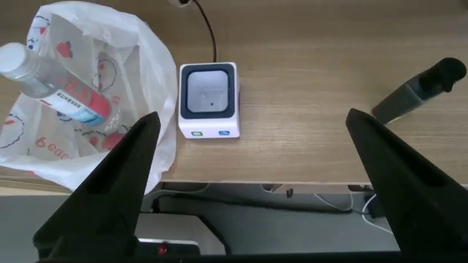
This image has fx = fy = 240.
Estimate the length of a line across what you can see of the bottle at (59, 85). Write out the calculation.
Actual size ≈ 5.3 cm
Endpoints: (49, 106), (67, 70)
Size in pixels = √((67 − 49)² + (106 − 70)²) = 40 px
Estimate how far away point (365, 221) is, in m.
1.011
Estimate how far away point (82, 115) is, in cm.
35.4
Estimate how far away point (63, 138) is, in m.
0.393
